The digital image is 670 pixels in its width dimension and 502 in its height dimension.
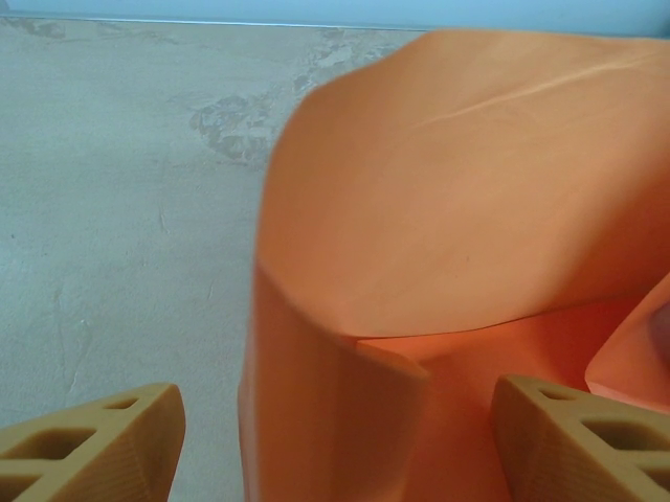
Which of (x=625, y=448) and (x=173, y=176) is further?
(x=173, y=176)

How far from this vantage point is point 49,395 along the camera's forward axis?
21.0cm

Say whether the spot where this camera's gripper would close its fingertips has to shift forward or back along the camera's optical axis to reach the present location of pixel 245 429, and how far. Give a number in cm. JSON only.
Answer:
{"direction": "forward", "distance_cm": 12.1}

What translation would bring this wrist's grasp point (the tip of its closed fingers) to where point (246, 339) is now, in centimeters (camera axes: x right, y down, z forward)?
(-5.1, 2.0, 14.7)

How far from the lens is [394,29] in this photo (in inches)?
18.25

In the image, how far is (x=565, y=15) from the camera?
58.0 cm

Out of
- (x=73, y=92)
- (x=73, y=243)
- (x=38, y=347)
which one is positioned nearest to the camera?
(x=38, y=347)

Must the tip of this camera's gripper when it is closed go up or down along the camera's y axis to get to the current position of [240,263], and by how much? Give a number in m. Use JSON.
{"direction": "up", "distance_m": 0.025}

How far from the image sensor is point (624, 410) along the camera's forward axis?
0.236 ft

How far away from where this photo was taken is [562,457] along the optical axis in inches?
2.64

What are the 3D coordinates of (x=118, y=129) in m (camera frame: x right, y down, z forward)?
(-0.166, -0.093, 0.317)

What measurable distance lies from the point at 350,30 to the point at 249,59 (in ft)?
0.418

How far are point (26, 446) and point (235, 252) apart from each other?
208 mm

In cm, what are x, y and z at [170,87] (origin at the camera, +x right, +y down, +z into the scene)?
(-13.9, -14.0, 35.2)

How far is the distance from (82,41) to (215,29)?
0.121 meters

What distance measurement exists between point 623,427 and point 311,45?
1.409 feet

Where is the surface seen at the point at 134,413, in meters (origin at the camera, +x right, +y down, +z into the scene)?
(-0.037, 0.031, 0.075)

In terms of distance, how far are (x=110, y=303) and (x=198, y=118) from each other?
0.171m

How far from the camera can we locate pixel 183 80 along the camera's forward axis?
1.180ft

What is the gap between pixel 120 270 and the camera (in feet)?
0.833

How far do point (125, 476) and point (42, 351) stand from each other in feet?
0.638

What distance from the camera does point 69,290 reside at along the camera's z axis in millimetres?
242

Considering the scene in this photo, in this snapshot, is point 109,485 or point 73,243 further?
point 73,243

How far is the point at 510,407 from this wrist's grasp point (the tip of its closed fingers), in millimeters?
38

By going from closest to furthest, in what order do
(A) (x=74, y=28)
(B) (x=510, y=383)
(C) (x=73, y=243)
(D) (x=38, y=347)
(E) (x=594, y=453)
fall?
(E) (x=594, y=453) → (B) (x=510, y=383) → (D) (x=38, y=347) → (C) (x=73, y=243) → (A) (x=74, y=28)

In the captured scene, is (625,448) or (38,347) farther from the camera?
(38,347)

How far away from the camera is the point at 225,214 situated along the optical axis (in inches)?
11.38
